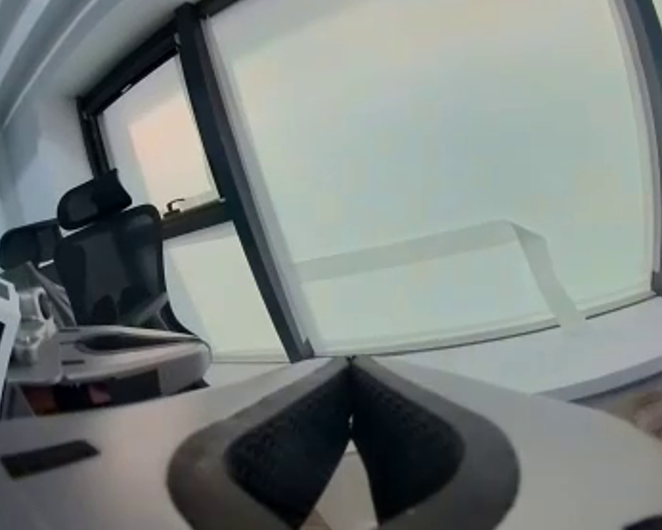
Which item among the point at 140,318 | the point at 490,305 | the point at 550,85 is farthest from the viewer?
the point at 490,305

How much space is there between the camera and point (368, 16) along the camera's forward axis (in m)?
0.790

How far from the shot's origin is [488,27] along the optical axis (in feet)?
2.267

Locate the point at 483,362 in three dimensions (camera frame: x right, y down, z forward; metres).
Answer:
(0.571, 0.389, 1.015)

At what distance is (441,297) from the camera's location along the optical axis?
44.89 inches

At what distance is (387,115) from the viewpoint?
922 mm

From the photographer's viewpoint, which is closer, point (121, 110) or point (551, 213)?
point (551, 213)

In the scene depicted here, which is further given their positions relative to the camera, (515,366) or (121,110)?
(121,110)

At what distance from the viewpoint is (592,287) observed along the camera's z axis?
0.934 metres

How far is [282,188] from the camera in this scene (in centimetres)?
115.9

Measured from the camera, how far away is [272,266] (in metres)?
1.248

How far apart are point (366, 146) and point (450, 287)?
65.1 cm

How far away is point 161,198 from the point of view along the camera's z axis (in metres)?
1.358

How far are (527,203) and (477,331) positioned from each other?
56.8 centimetres

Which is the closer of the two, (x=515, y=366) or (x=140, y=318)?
(x=140, y=318)

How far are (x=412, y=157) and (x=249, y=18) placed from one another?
891mm

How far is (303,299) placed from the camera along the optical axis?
134.5 centimetres

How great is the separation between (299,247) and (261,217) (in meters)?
0.211

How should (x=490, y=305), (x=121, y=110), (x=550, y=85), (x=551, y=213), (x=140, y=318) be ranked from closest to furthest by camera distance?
(x=140, y=318)
(x=550, y=85)
(x=551, y=213)
(x=490, y=305)
(x=121, y=110)

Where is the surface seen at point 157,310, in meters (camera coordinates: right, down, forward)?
(-0.455, 0.131, 0.714)

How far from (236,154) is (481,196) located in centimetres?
97.9

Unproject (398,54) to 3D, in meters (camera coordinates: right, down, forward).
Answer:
(0.233, -0.729, 0.821)

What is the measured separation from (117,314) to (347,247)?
93.0 cm
